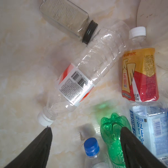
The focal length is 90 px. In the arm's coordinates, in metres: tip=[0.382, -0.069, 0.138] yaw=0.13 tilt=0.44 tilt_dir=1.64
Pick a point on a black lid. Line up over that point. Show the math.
Black lid: at (90, 32)
Spot straight below the gripper: (83, 102)
Offset right in the image ~ 0.013 m
Offset up in the image ~ 0.133 m
Image right, in the arm's axes = (cos(yaw), sin(yaw)) = (cos(0.13), sin(0.13)) = (0.992, 0.130)
Image up, in the arm's axes = (-sin(yaw), cos(yaw)) = (-0.130, 0.992)
Move = offset right * image right + offset up * image up = 0.013 * (0.992, 0.130) + 0.133 * (-0.130, 0.992) = (-0.004, 0.134) m
Goal = tip + move = (0.382, -0.069) + (-0.004, 0.134) = (0.378, 0.065) m
Distance to move = sqrt((-0.004)**2 + 0.134**2) = 0.134 m
Lined up already (within 0.02 m)? 0.134 >= 0.02, so no
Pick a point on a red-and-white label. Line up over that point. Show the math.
Red-and-white label: at (80, 81)
Spot straight below the gripper: (83, 102)
Offset right in the image ~ -0.006 m
Offset up in the image ~ 0.048 m
Image right, in the arm's axes = (cos(yaw), sin(yaw)) = (cos(0.13), sin(0.13)) = (0.992, 0.130)
Image up, in the arm's axes = (-sin(yaw), cos(yaw)) = (-0.130, 0.992)
Move = offset right * image right + offset up * image up = -0.006 * (0.992, 0.130) + 0.048 * (-0.130, 0.992) = (-0.012, 0.047) m
Goal = tip + move = (0.382, -0.069) + (-0.012, 0.047) = (0.370, -0.022) m
Distance to move = sqrt((-0.012)**2 + 0.047**2) = 0.049 m
Lined up already (within 0.02 m)? 0.049 >= 0.02, so no
